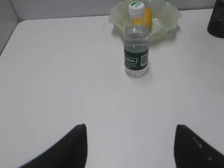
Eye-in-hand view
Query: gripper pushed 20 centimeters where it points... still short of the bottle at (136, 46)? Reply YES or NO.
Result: YES
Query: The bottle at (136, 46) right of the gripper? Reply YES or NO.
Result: YES
